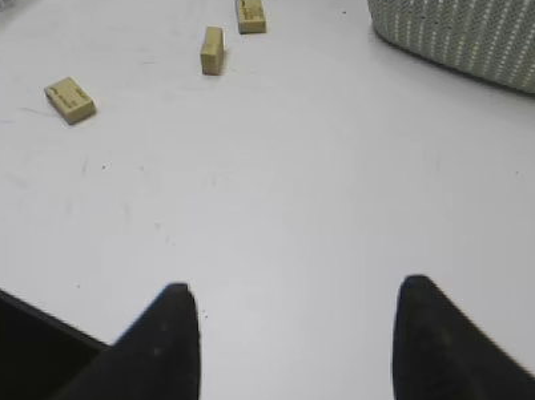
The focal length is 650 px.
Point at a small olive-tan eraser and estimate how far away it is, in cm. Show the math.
Pixel: (213, 44)
Endpoints: (212, 27), (212, 75)
Size in pixels = 75 - 27 = 48 px
Actual size ≈ 3.6 cm
Distance = focal length * actual size / size in pixels = 650 * 3.6 / 48 = 48.8 cm
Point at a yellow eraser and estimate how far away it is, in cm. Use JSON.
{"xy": [65, 95], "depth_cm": 45.5}
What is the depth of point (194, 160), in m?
0.438
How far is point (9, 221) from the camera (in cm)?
40.1
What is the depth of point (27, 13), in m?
0.526
